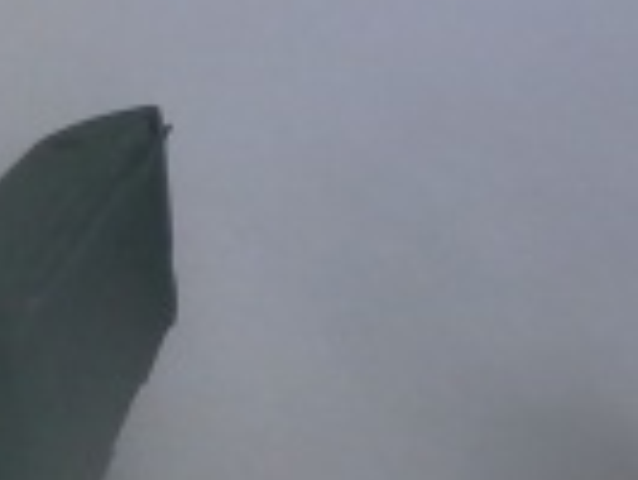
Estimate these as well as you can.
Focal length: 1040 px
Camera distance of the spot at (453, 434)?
About 5.7in.
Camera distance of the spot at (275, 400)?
About 5.9in.
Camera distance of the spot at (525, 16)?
About 7.3in.
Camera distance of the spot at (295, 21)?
About 7.6in.
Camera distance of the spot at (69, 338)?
About 3.1in.
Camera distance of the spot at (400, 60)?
About 7.3in.
